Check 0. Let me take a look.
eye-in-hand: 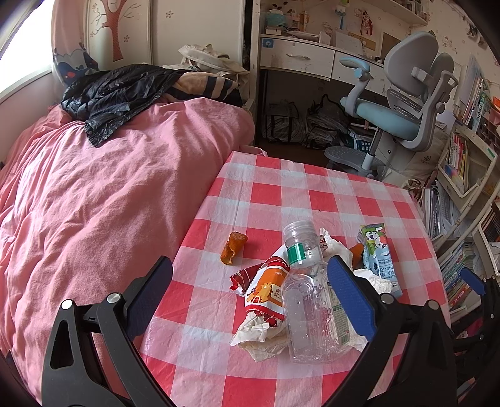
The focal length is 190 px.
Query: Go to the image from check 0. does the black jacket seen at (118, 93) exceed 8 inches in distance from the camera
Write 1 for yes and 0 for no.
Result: 1
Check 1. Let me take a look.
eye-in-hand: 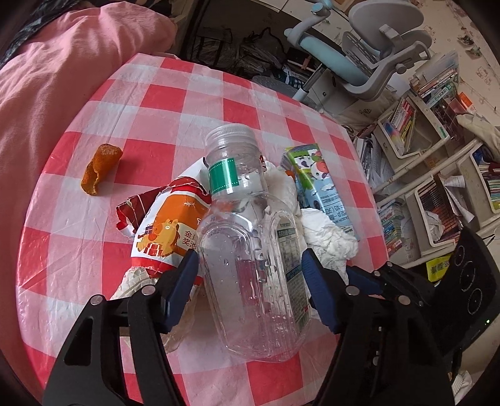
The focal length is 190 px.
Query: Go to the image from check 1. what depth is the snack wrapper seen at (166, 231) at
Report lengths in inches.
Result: Approx. 4.1 inches
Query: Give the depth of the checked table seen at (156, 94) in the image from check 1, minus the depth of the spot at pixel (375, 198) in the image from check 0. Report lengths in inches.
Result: -6.4 inches
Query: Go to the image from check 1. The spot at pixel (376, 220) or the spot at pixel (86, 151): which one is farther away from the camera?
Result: The spot at pixel (376, 220)
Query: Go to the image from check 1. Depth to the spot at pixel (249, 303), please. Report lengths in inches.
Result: Approx. 3.5 inches
